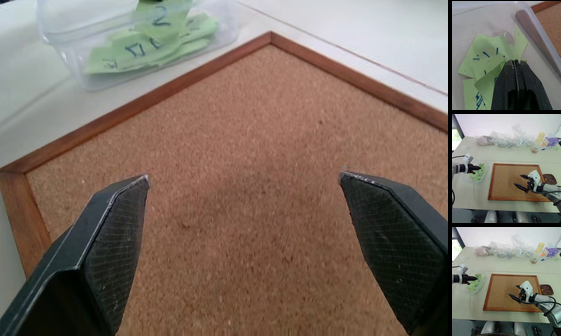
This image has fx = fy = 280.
Estimate the distance from the camera to the cork board @ <245, 176>. I need it in centimeters. No need to be exact.
19 centimetres.

Which sits further from the lens, the spot at <119, 275> or the spot at <228, 154>?
The spot at <228, 154>.

hey which is further back, the spot at <178, 251> or the spot at <359, 234>
The spot at <178, 251>.

nearer the camera? the spot at <156, 307> or the spot at <178, 48>
The spot at <156, 307>.

What distance is the spot at <122, 79> from the camera at? I need it in centimeters. No need to be exact.
29 centimetres.

distance the spot at <156, 307> and the cork board @ <245, 176>
I need it in centimeters. No need to be exact.
10 centimetres.

